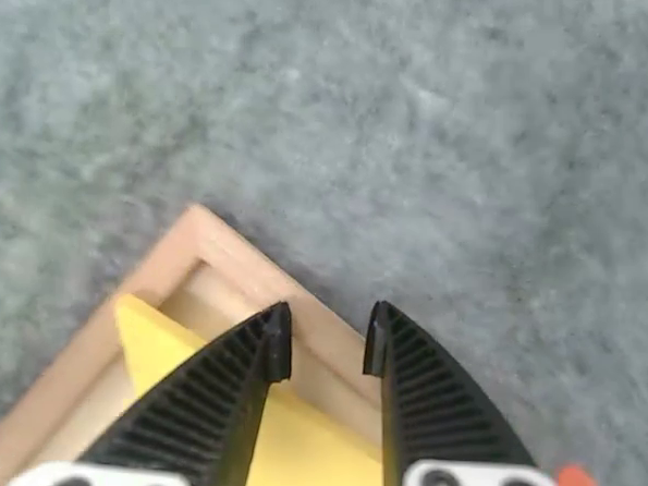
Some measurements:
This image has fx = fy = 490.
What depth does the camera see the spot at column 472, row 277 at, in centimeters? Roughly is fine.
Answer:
I'd say 13cm.
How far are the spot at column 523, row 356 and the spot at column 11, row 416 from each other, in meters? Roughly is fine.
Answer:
Just about 0.13m.
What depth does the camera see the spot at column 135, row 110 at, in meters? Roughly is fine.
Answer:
Depth: 0.12m.
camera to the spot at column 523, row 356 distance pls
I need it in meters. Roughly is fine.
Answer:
The spot at column 523, row 356 sits about 0.14m away.
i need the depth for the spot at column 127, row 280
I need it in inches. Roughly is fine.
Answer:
Estimated at 5in.
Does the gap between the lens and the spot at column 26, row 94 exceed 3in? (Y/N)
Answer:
Y.
